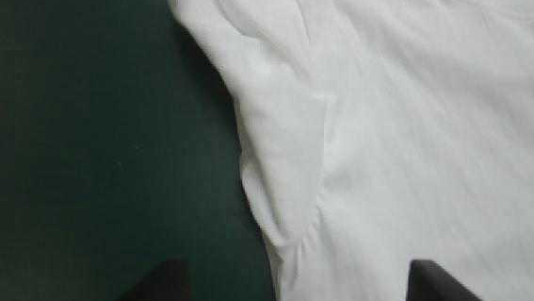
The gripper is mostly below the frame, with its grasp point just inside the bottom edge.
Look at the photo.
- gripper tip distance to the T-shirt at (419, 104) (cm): 21
